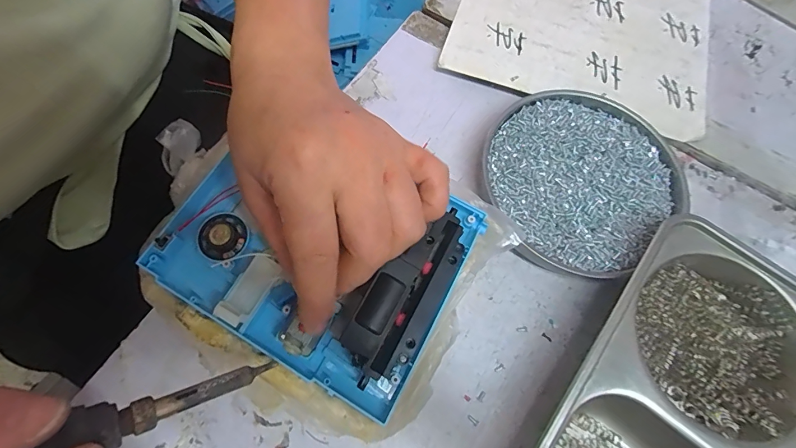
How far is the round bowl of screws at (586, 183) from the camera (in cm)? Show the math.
Endpoints: (482, 186), (688, 186)
True size: about 14.7 cm
Size in pixels = 688 - 482 = 206 px
Focal length: about 400 px
Distance from the camera = focal length * true size / size in pixels = 400 * 14.7 / 206 = 28.5 cm
